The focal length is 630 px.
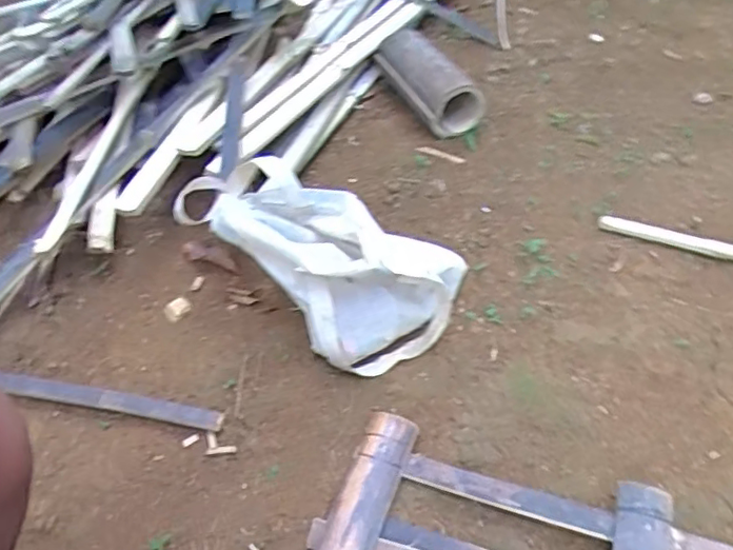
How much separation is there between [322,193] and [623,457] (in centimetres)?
50.4

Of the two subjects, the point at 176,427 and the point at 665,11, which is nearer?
the point at 176,427

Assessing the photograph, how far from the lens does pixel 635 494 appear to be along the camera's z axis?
0.64 m

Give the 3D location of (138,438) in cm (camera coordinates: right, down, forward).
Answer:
(-27.3, 19.6, 75.9)

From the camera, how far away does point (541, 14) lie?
1482 mm

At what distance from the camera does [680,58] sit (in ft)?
4.25

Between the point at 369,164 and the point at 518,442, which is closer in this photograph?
the point at 518,442

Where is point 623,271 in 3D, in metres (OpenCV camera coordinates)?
(0.353, -0.005, 0.869)

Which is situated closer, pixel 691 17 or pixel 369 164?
pixel 369 164

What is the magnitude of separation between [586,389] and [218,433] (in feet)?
1.45

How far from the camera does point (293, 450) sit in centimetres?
73.7

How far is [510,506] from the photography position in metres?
0.66

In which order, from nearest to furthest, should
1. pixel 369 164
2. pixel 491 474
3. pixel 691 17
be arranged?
pixel 491 474, pixel 369 164, pixel 691 17

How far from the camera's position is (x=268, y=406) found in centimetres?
77.8

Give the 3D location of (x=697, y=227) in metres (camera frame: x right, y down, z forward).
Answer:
(0.490, -0.071, 0.937)

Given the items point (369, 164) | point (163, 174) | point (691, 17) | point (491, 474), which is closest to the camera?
point (491, 474)

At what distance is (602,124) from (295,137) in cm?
55.2

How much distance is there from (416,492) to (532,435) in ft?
0.48

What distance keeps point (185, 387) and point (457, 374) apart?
34.4 cm

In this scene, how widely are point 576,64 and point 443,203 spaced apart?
528mm

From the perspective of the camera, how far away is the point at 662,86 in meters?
1.22

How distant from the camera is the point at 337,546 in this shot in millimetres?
627

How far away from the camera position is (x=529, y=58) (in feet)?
4.42
